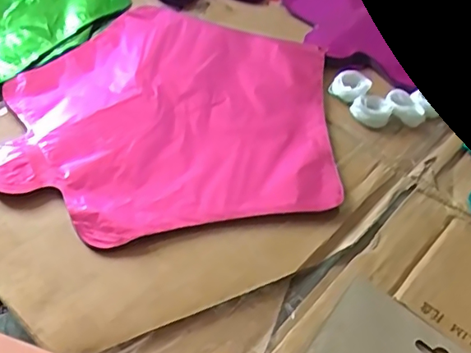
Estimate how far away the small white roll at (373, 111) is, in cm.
41.1
